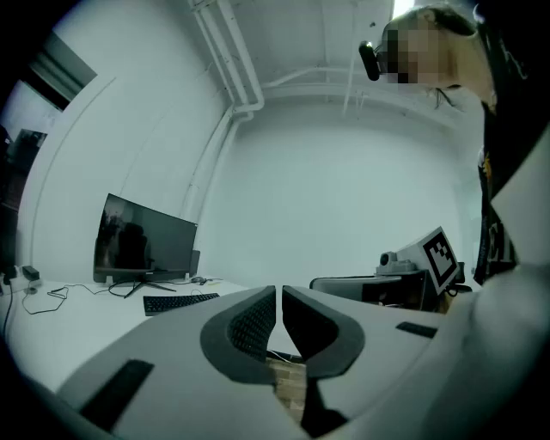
Q1. Is a keyboard in the frame? Return a boolean.
A1. true

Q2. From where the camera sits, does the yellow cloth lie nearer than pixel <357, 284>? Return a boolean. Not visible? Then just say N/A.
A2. N/A

Q3. Depth reading at pixel <206, 187>? Report lengths in m.
A3. 1.257

